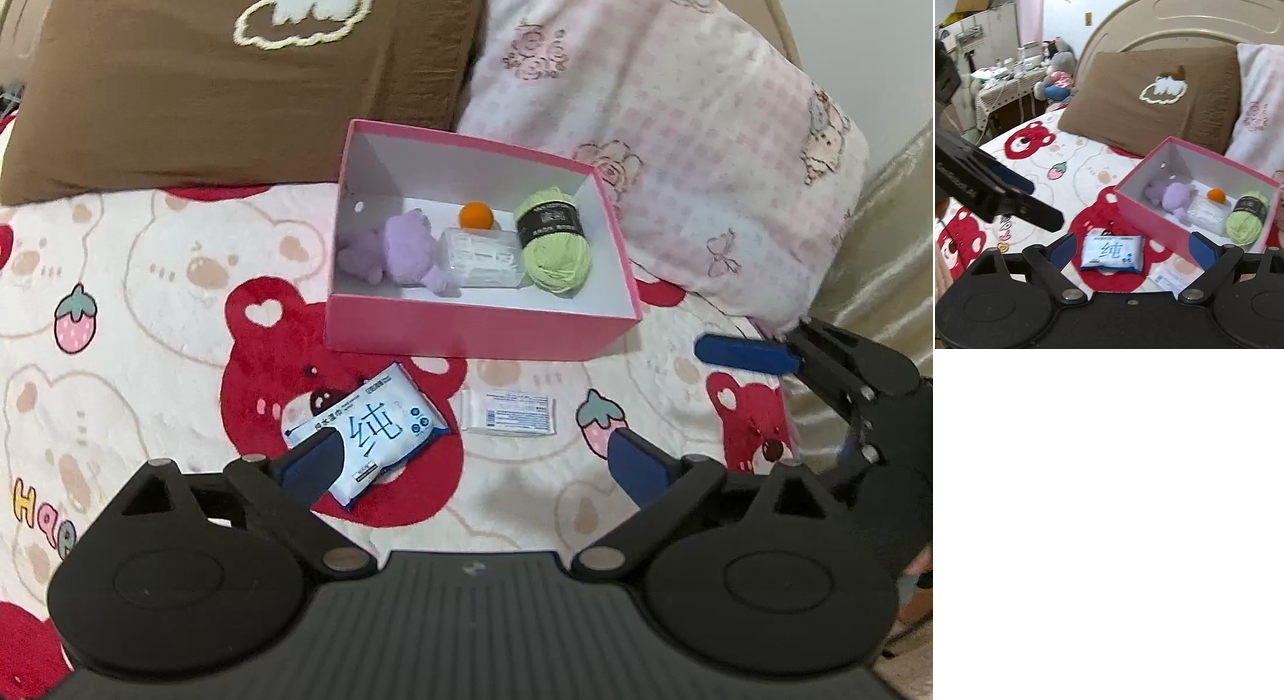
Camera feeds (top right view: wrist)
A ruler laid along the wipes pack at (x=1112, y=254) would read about 13 centimetres.
